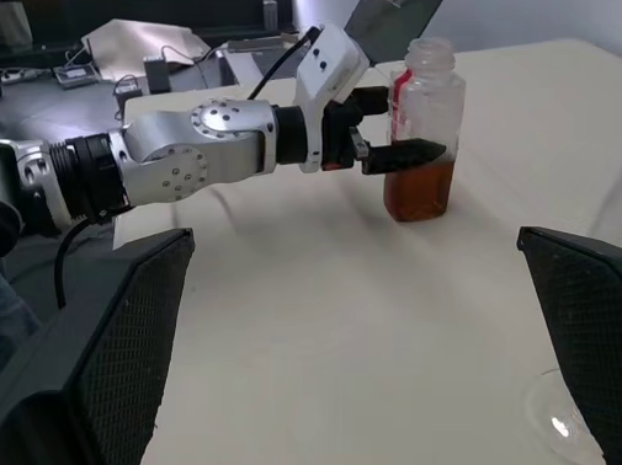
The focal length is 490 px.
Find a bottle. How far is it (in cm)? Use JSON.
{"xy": [428, 100], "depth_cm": 37.3}
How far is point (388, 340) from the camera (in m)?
0.33
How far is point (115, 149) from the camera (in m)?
0.34
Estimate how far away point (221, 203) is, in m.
0.46
